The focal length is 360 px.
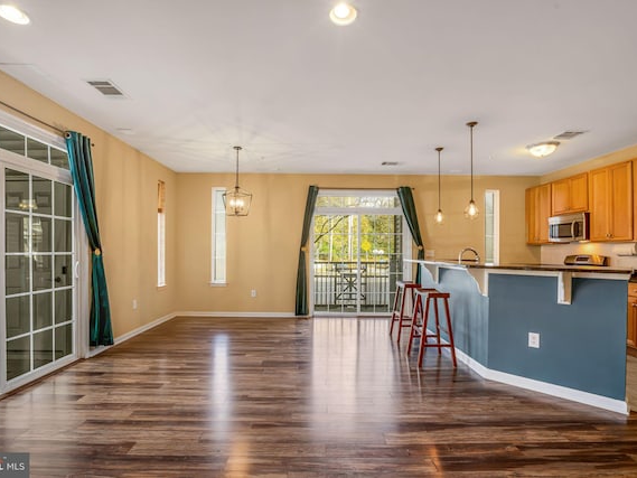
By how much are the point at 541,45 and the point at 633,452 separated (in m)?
2.76

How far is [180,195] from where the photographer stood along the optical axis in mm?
6743

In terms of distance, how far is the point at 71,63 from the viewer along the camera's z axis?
2.78 m

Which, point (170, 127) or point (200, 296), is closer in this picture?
point (170, 127)

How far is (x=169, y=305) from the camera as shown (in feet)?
21.1

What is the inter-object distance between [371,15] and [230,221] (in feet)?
16.6

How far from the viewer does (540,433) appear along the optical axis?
2554 mm

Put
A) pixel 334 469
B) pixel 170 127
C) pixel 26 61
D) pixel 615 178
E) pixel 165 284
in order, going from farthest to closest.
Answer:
1. pixel 165 284
2. pixel 615 178
3. pixel 170 127
4. pixel 26 61
5. pixel 334 469

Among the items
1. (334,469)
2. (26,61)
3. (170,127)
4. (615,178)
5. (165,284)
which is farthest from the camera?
(165,284)

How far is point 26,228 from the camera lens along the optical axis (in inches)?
130

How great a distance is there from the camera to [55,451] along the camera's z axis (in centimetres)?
222

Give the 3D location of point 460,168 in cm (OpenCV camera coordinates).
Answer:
(249, -124, 637)

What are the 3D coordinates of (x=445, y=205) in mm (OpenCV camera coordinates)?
(2398, -638, 6884)

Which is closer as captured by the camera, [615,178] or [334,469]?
[334,469]

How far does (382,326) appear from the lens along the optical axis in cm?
598

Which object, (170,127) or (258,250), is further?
(258,250)

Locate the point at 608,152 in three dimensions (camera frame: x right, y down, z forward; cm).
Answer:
(417, -124, 527)

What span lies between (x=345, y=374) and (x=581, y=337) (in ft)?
6.92

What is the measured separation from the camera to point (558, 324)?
10.6 feet

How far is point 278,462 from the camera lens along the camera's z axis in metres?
2.15

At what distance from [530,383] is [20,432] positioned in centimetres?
410

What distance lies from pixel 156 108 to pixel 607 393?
4847 millimetres

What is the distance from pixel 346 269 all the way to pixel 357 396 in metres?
3.88
